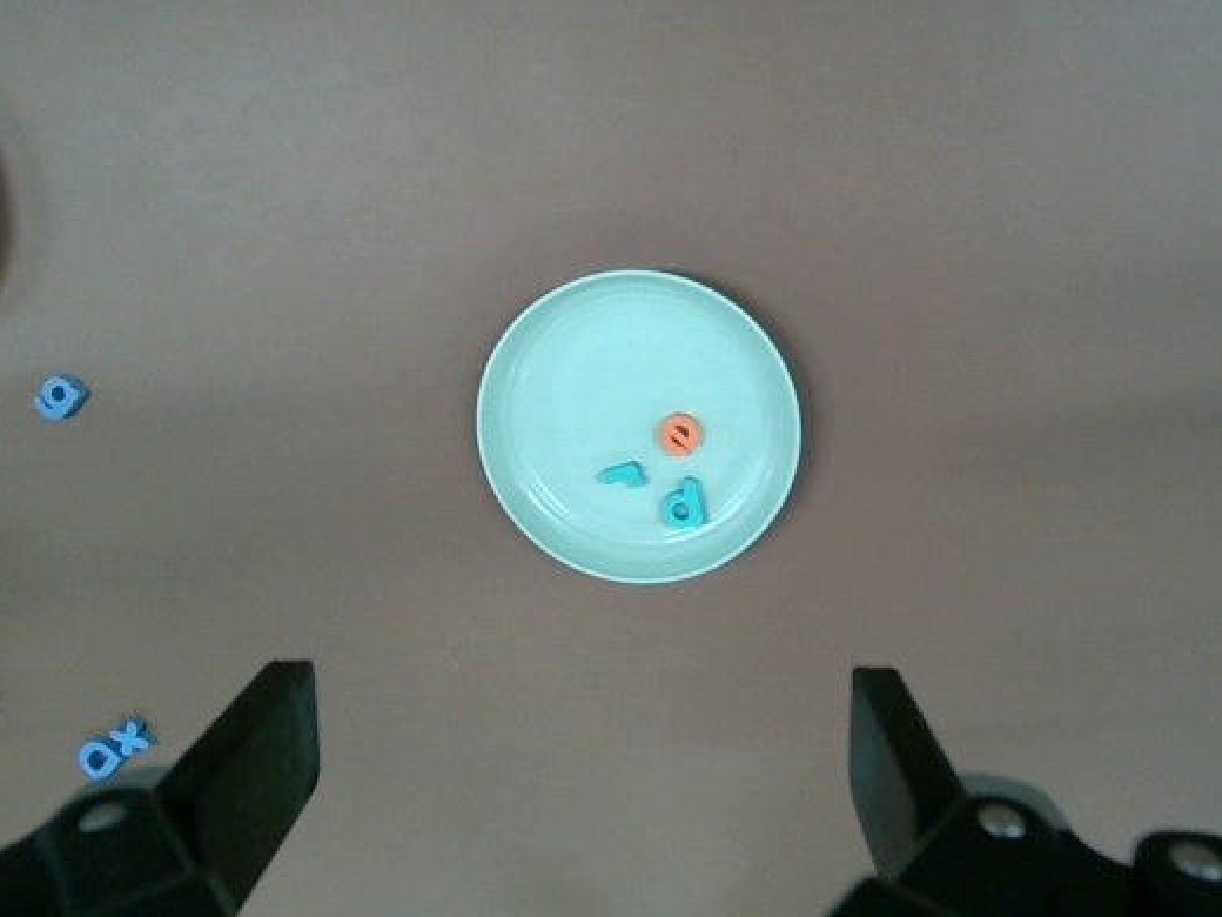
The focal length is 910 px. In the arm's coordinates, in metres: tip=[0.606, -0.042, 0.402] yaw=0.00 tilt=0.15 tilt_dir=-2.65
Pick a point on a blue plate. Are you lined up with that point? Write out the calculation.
Blue plate: at (623, 351)
Where the gripper would land: (717, 332)
Offset right in the picture ~ -0.058 m
Offset up in the picture ~ -0.013 m
Picture right, in the arm's axes = (cos(yaw), sin(yaw)) = (cos(0.00), sin(0.00)) = (1.000, 0.000)
Picture up, in the arm's axes = (-sin(yaw), cos(yaw)) = (0.000, 1.000)
Move = offset right * picture right + offset up * picture up = -0.058 * (1.000, 0.000) + (-0.013) * (0.000, 1.000) = (-0.058, -0.013) m
Target = tip + move = (0.606, -0.042) + (-0.058, -0.013) = (0.548, -0.055) m
Length of the move = sqrt((-0.058)**2 + (-0.013)**2) = 0.059 m
Lined up (within 0.02 m)? 0.059 >= 0.02, so no
